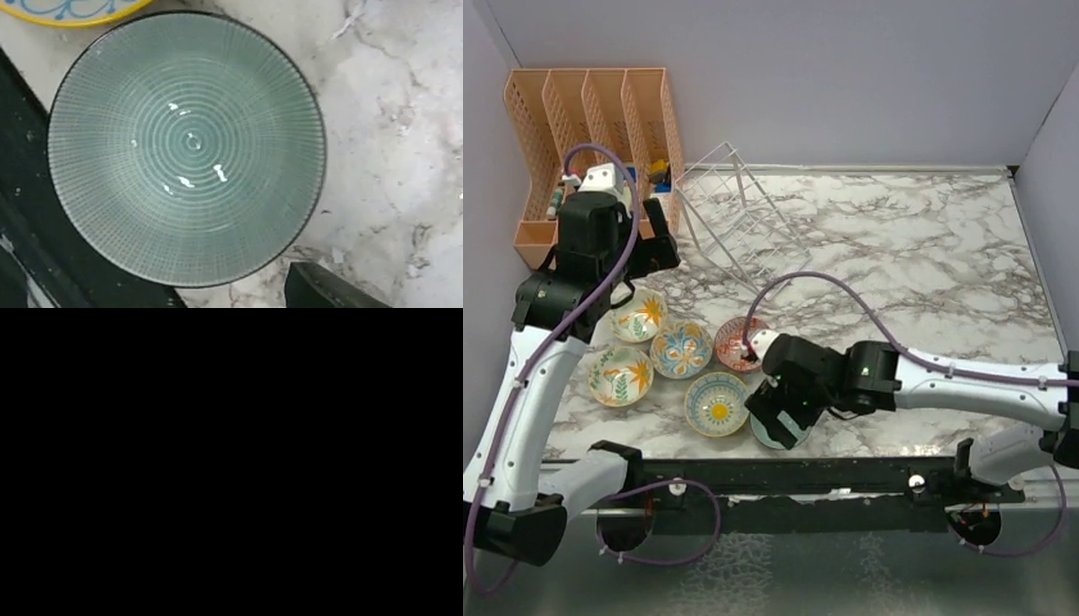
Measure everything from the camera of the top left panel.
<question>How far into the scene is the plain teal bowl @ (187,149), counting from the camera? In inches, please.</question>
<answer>10.3in from the camera.</answer>
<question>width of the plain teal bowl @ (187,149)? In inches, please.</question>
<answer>About 4.4in.</answer>
